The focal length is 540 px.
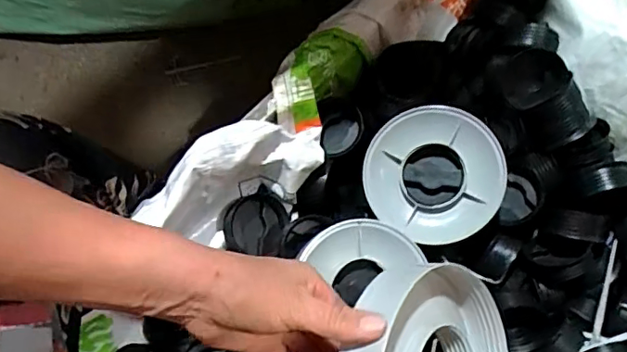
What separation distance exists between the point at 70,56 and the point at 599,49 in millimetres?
831

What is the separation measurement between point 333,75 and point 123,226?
15.10 inches

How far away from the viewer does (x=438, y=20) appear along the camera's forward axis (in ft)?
2.35

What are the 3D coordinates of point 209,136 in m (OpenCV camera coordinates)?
(-0.108, -0.041, 0.555)

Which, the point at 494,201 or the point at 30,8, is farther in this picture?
the point at 30,8

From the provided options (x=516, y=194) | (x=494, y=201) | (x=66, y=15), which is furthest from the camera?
(x=66, y=15)

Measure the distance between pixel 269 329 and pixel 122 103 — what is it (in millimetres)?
729

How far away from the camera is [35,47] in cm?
93.7

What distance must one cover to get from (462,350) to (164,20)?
73.7cm

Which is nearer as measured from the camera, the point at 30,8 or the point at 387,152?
the point at 387,152

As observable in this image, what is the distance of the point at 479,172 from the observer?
60.0 cm

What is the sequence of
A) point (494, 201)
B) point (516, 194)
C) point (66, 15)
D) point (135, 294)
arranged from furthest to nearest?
point (66, 15)
point (516, 194)
point (494, 201)
point (135, 294)

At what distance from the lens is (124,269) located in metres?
0.32

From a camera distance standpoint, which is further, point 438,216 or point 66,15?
point 66,15

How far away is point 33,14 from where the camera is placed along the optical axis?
0.90 meters

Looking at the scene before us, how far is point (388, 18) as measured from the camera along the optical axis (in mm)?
674

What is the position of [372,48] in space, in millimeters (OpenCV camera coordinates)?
(72, -157, 660)

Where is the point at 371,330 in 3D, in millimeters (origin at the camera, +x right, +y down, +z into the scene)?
(34, 91, 317)

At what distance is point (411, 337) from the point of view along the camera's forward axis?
14.42 inches

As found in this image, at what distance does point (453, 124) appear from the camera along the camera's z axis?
609 millimetres

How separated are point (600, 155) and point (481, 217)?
0.17 m

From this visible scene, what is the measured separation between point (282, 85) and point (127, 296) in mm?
343

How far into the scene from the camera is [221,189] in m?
0.59
